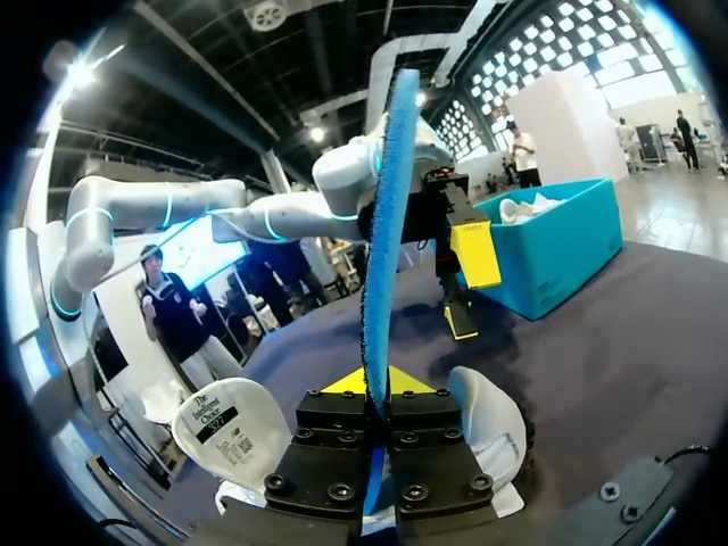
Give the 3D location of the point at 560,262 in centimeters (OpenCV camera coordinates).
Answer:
(24.9, -2.4, 26.3)

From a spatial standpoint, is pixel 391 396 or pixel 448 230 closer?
pixel 391 396

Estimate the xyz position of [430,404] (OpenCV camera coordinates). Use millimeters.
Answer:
(18, 44, 75)

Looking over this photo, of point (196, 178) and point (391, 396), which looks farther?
point (196, 178)

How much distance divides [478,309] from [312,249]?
311.1cm

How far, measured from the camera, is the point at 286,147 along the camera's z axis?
222.70 inches

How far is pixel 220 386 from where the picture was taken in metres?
0.118

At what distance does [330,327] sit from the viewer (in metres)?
0.636

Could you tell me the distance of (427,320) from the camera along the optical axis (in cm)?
43.8

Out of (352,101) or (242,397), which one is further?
(352,101)

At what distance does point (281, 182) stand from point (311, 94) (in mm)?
2482

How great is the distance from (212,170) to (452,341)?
7.087 meters

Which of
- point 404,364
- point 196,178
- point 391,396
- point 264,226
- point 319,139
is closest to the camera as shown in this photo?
point 391,396

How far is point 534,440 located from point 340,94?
668.3 cm

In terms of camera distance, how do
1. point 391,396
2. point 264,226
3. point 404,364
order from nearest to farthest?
point 391,396, point 404,364, point 264,226

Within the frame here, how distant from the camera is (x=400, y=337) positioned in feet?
1.389

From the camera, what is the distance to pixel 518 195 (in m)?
0.555

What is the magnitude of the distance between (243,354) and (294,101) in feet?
18.045

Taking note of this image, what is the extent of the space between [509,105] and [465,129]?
1.856 meters

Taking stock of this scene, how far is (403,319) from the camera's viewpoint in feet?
1.593

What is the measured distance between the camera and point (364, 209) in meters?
0.228

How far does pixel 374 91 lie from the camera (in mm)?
4588

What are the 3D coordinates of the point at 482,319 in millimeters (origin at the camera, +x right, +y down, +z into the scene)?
(164, 63, 355)
